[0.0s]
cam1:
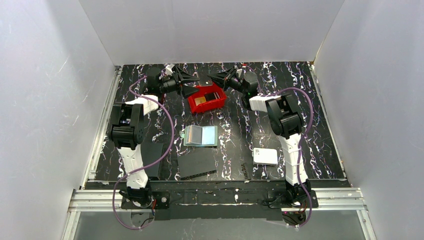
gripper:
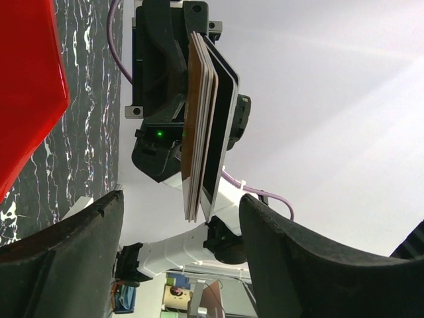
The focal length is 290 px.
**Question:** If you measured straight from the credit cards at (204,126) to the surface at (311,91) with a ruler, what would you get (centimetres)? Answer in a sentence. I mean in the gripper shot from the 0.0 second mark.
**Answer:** The Euclidean distance from the credit cards at (204,126) to the surface at (311,91) measures 71.5 cm.

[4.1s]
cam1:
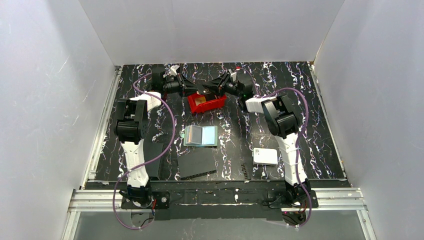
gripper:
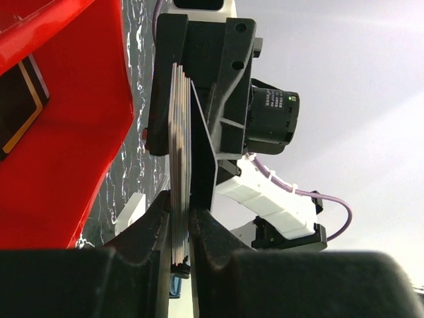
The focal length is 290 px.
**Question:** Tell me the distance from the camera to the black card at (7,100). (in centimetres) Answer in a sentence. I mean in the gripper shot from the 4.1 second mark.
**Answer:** The camera is separated from the black card at (7,100) by 18.7 cm.

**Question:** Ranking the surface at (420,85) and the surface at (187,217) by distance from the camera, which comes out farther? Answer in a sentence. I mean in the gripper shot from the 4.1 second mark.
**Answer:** Comparing the surface at (420,85) with the surface at (187,217), the object at greater depth is the surface at (420,85).

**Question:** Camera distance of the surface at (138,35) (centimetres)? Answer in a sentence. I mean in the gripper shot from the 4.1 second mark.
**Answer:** The distance from the camera to the surface at (138,35) is 46.7 cm.

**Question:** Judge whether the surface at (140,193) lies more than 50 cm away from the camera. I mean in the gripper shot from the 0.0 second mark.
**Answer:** Yes

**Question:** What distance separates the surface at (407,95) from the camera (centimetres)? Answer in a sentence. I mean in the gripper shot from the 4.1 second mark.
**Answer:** The surface at (407,95) appears at a camera distance of 72.0 cm.

